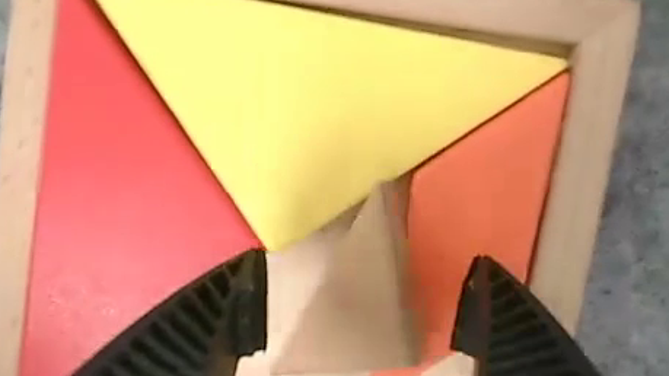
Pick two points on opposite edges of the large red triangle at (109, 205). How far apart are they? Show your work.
True size: about 4.4 cm
Opposite edges: (37, 198), (242, 220)
Size in the image = sqrt((242 - 37)^2 + (220 - 198)^2) = 206 px
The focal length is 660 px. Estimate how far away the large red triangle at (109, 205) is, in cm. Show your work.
Distance = focal length * true size / size in the image = 660 * 4.4 / 206 = 14.1 cm
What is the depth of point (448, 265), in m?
0.135
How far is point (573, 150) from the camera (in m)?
0.128
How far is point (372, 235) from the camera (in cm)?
13.5
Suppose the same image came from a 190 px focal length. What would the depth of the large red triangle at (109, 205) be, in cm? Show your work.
Distance = focal length * true size / size in the image = 190 * 4.4 / 206 = 4.1 cm
